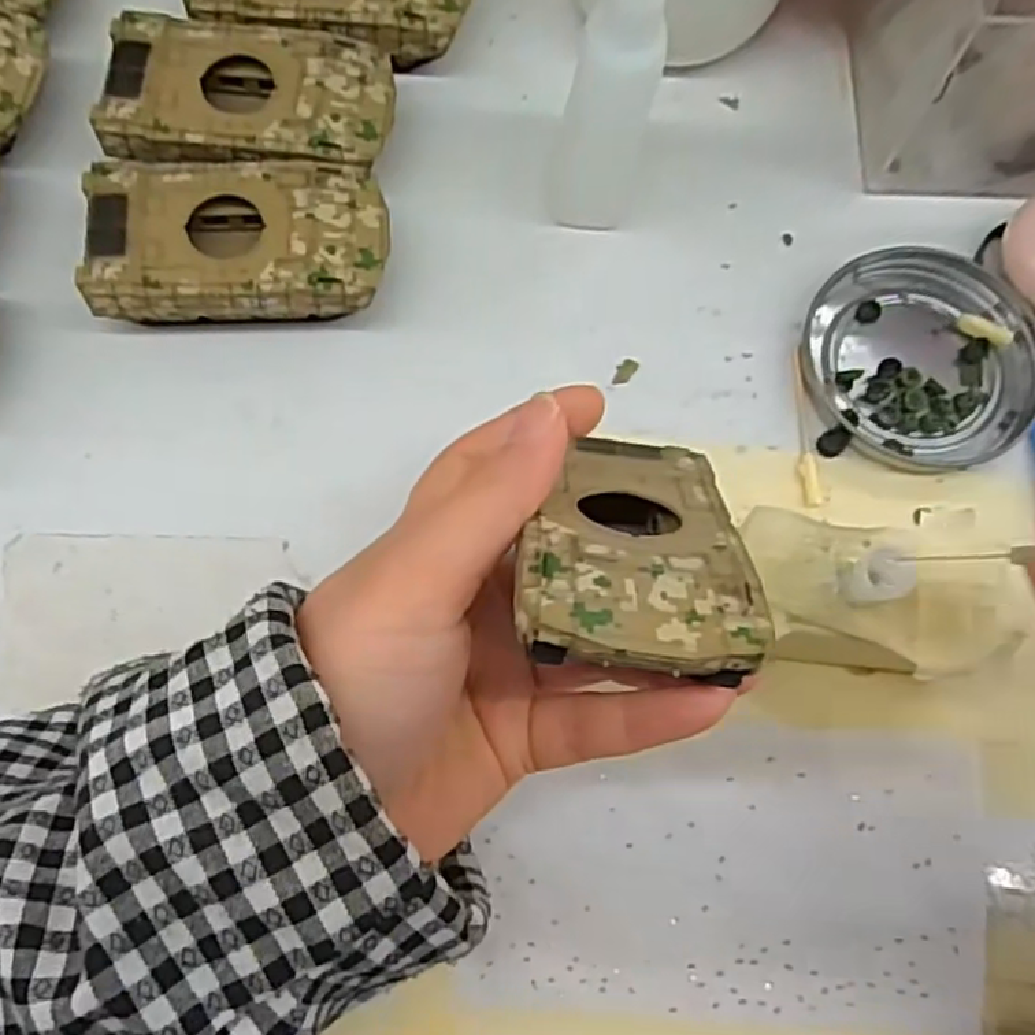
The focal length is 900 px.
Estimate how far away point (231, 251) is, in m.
0.287
